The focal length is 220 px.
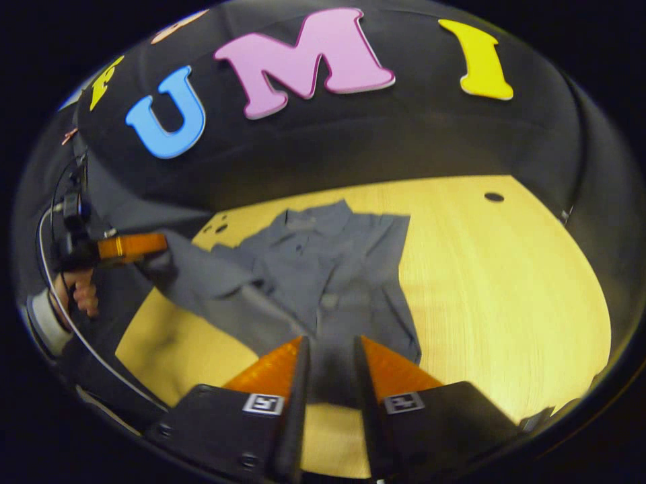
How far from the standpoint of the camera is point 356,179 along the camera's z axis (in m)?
0.608

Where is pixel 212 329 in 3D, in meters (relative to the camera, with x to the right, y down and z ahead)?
(-0.208, 0.182, 0.335)

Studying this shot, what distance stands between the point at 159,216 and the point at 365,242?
86.2 centimetres

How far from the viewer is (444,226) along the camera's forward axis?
15.57 inches

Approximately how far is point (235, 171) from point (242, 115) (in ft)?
0.711

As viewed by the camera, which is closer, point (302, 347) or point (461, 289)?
point (302, 347)

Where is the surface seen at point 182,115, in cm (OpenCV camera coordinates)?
(-39.5, -40.1, 40.2)

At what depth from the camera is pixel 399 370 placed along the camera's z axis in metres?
0.084

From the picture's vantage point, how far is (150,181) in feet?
2.019

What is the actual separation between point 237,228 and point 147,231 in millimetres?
478

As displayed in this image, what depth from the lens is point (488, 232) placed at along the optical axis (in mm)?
337

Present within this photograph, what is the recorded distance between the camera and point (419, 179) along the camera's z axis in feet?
1.875

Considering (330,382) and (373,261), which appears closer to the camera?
(330,382)

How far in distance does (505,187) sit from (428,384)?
2.125 ft

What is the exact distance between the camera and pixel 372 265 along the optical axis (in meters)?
0.344

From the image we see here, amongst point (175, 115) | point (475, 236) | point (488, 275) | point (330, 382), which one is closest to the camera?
point (330, 382)

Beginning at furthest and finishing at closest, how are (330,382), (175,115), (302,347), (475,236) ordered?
(175,115) > (475,236) > (330,382) > (302,347)

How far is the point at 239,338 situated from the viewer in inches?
11.68

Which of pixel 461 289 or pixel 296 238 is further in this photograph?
pixel 296 238

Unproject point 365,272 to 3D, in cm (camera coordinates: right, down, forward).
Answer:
(6.7, 5.5, 33.4)

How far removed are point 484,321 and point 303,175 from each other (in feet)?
1.949

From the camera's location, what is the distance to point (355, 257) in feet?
1.194

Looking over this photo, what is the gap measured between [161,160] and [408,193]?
0.802 metres
